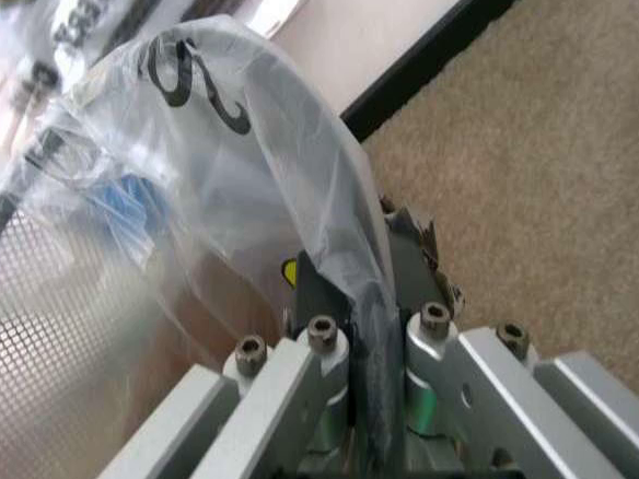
what is distance of the spot at pixel (260, 120) to the camera
Answer in cm. Digits only. 10.5
Which is the more distant of the spot at pixel (250, 97) and the spot at pixel (478, 382)? spot at pixel (250, 97)
Distance of the spot at pixel (215, 201) from camera < 20cm? Return a boolean. True
Which is the more distant of the spot at pixel (546, 205) and the spot at pixel (449, 170)? spot at pixel (449, 170)
what is distance of the spot at pixel (380, 162) to the camera
Answer in cm. Digits only. 47.0
How distant is the spot at pixel (250, 97) from the spot at pixel (260, 120), in cm? Digits only. 0.7
